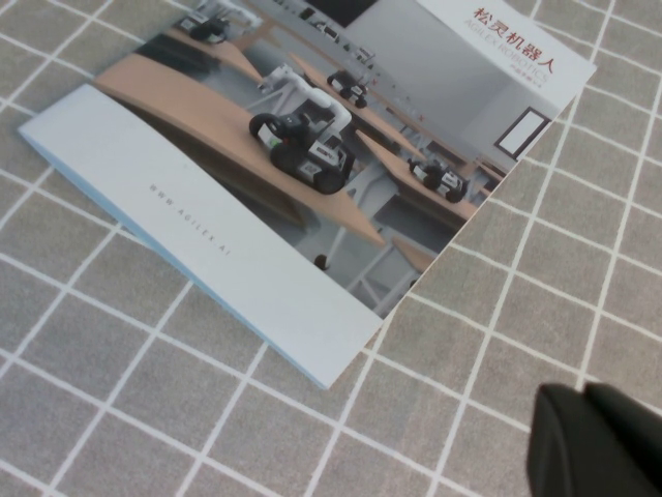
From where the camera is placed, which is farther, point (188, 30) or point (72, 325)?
point (188, 30)

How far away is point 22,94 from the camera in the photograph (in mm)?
353

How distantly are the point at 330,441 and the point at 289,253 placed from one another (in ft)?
0.317

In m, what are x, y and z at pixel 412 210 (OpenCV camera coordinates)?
(0.048, -0.030, 0.344)

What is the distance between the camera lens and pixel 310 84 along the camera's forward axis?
0.369 metres

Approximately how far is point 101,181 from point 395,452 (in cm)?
19.8

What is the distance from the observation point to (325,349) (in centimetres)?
29.8

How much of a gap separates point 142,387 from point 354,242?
12.8cm

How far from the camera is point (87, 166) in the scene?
0.323 m

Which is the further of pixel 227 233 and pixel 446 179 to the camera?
pixel 446 179

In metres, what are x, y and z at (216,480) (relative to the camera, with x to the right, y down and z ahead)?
(-0.046, 0.092, 0.266)

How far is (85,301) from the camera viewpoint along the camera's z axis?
298 mm

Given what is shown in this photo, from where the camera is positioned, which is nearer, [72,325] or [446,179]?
[72,325]

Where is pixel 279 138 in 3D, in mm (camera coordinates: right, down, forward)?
(-26, -71, 348)

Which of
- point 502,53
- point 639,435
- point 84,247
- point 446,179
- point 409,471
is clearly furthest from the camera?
point 502,53

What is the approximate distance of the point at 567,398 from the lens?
98 mm

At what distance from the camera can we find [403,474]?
0.907ft

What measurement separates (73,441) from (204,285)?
89mm

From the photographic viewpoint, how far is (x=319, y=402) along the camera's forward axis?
288 mm

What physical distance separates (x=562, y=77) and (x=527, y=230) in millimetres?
128

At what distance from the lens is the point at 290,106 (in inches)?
14.12

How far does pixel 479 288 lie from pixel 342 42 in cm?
17.6

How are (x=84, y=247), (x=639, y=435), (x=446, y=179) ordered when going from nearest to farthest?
(x=639, y=435), (x=84, y=247), (x=446, y=179)
